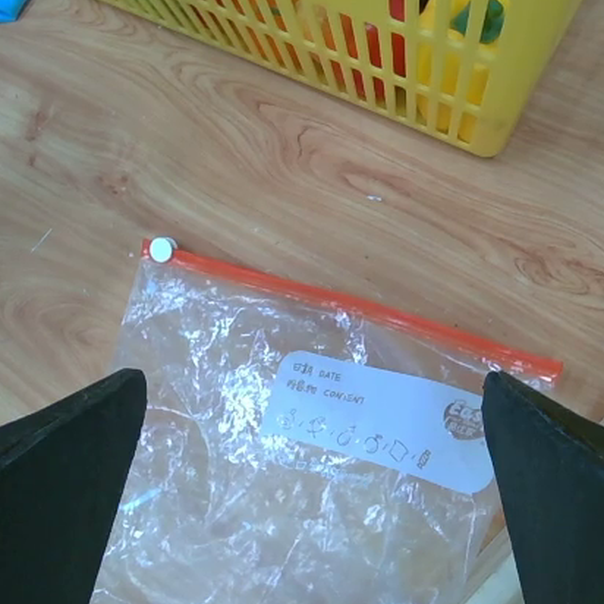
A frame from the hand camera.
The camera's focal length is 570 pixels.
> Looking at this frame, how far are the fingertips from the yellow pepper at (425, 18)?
0.187 m
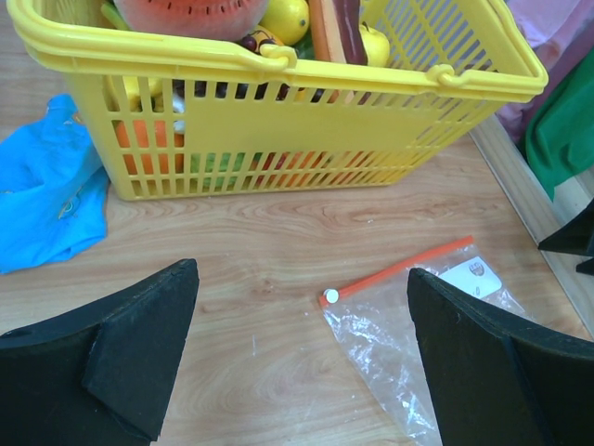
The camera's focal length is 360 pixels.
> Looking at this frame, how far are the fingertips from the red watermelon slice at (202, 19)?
0.340 m
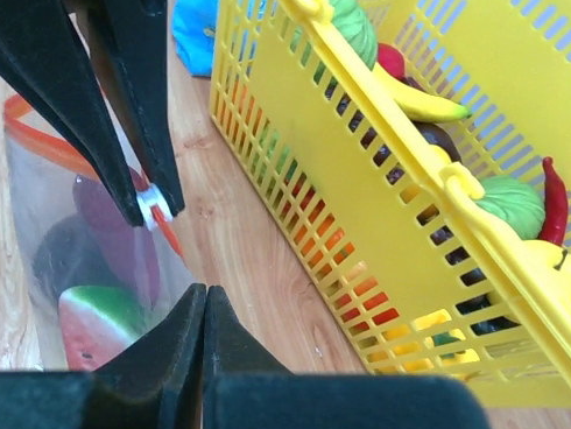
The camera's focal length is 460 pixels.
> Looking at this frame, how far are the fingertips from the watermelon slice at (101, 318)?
0.104 m
